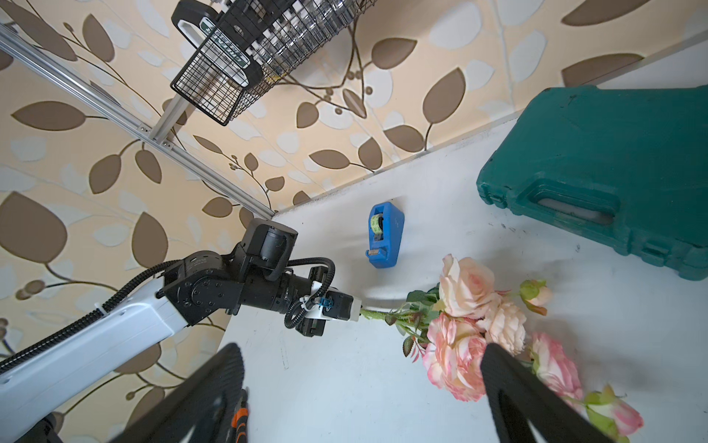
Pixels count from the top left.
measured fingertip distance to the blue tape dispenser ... 15.5 in
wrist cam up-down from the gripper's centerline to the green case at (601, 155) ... Up 0.7 in
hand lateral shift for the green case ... Right 11.0 in
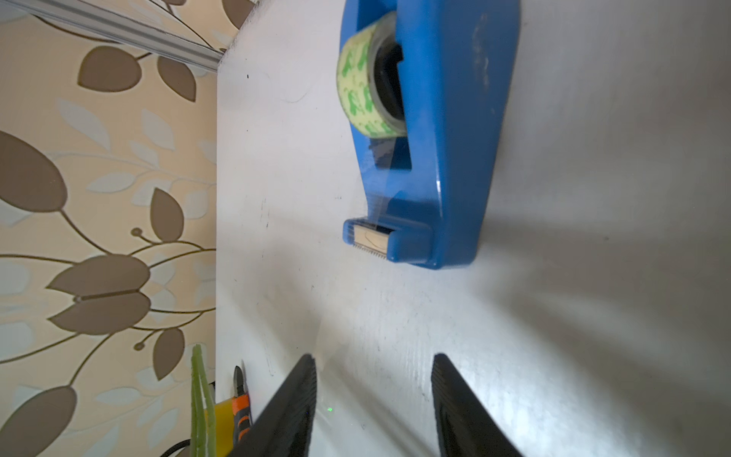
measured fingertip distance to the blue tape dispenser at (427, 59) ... 4.0 in
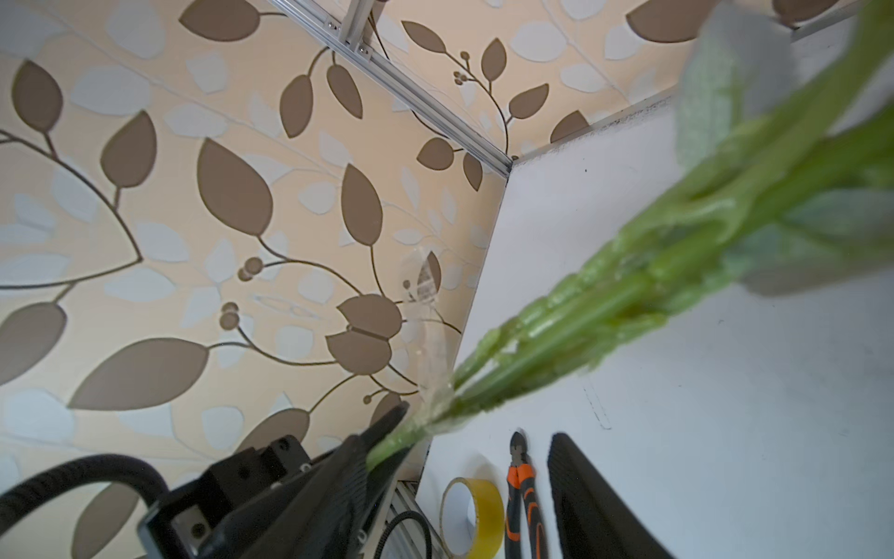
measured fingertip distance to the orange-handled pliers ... 15.7 in
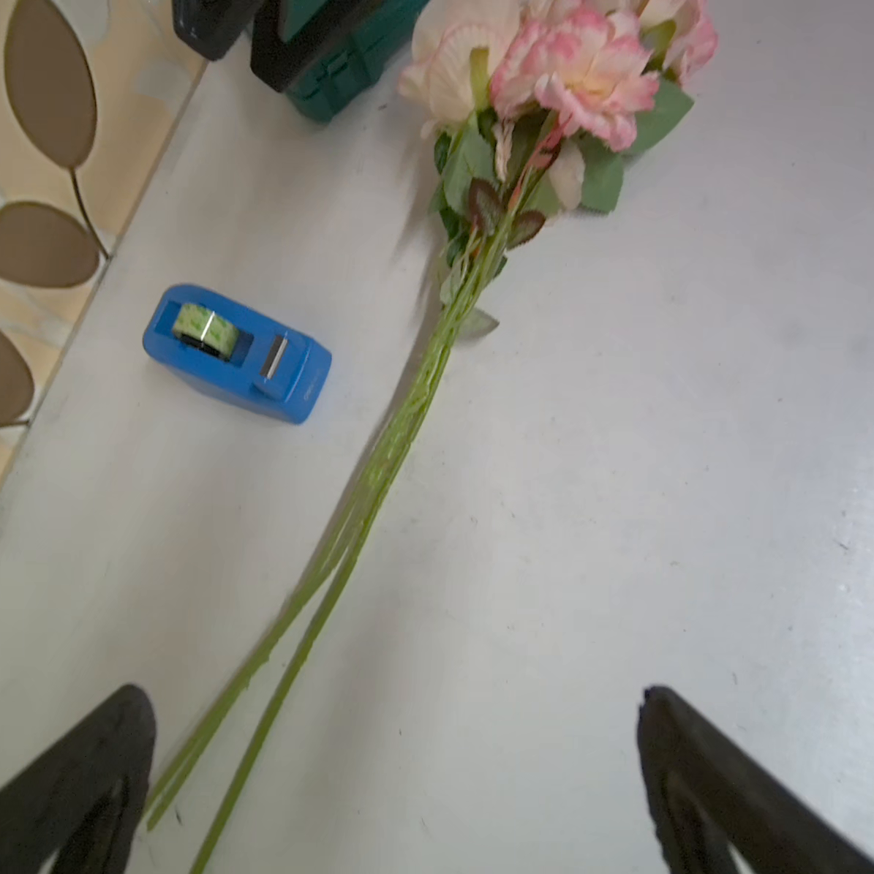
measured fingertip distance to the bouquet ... 10.0 in
